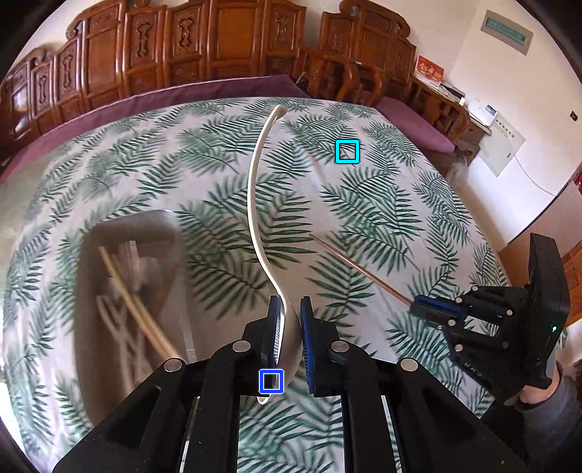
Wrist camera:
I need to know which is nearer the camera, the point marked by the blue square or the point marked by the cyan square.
the point marked by the blue square
